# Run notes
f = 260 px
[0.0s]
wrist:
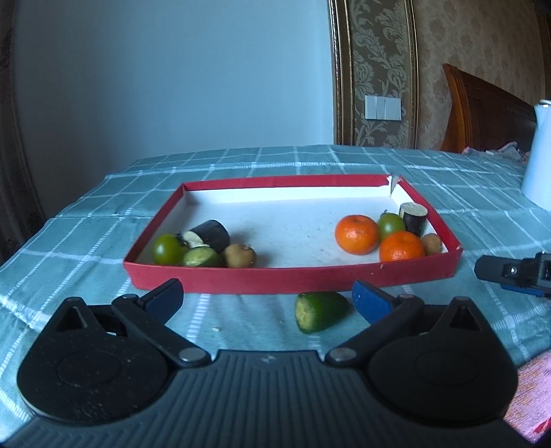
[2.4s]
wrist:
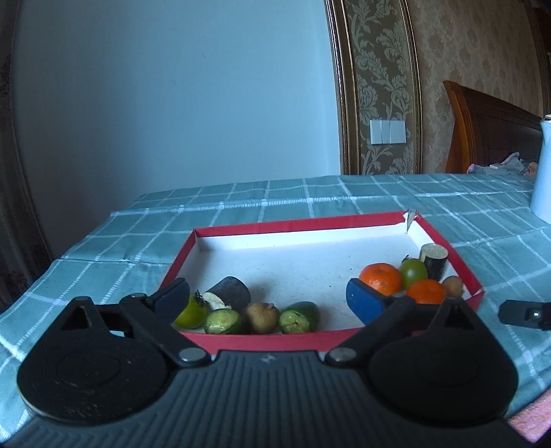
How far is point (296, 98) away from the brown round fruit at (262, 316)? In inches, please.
30.8 inches

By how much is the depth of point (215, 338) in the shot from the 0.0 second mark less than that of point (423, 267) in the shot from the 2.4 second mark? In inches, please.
2.1 inches

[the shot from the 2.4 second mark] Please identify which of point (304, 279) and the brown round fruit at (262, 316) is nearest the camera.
The brown round fruit at (262, 316)

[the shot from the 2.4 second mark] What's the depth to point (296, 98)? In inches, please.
31.6 inches

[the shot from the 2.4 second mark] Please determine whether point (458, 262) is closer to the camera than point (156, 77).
Yes

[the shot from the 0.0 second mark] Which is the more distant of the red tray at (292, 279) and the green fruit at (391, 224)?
The green fruit

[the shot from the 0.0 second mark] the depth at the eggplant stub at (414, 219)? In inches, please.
9.5 inches

